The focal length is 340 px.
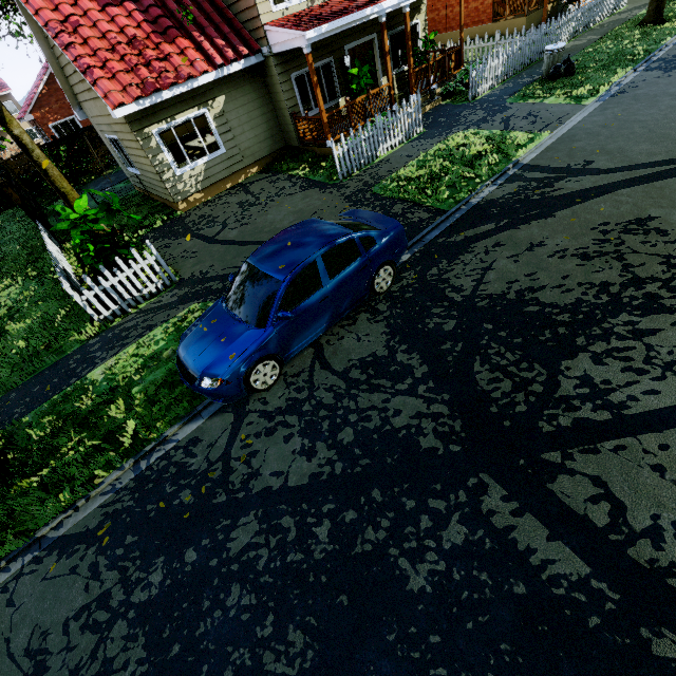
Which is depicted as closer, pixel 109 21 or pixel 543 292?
pixel 543 292

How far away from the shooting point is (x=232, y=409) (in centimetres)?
537

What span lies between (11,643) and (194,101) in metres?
13.3

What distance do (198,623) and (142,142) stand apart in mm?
12414

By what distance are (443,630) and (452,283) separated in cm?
488

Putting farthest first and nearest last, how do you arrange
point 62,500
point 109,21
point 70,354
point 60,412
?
point 109,21
point 70,354
point 60,412
point 62,500

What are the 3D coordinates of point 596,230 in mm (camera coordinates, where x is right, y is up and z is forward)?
(4674, 1940, 6117)

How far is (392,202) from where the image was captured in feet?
28.8

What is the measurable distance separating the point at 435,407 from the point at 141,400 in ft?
16.2

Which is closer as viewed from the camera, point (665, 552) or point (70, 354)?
point (665, 552)

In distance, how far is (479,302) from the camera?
18.4 feet

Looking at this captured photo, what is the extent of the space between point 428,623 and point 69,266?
41.7 feet

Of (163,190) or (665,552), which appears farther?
(163,190)

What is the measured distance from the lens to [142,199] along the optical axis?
574 inches

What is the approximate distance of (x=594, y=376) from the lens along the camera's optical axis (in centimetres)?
421

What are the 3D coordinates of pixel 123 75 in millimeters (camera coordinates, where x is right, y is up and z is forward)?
(-6121, 7474, 9625)

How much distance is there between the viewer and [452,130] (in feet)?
37.0

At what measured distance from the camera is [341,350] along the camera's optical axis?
565 centimetres

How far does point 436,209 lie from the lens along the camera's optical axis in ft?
26.6

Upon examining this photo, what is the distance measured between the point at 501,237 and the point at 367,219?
2729mm

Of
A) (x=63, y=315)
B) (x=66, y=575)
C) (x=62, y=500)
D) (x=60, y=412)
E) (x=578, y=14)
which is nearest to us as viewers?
(x=66, y=575)

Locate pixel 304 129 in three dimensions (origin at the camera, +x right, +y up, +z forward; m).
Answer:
(-1.21, 7.60, 12.32)

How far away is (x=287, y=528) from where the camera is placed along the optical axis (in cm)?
388
